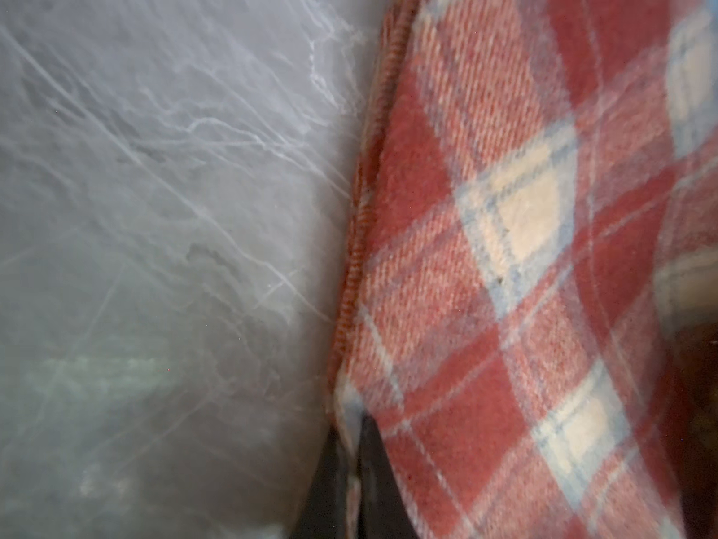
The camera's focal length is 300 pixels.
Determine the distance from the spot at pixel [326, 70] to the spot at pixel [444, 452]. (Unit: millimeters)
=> 118
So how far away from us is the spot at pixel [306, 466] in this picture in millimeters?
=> 96
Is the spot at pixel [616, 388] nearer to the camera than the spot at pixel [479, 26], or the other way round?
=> spot at pixel [479, 26]
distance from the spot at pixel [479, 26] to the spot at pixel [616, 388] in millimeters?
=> 135
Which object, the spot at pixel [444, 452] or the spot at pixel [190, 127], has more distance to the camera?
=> spot at pixel [444, 452]
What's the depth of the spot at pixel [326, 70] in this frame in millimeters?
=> 91
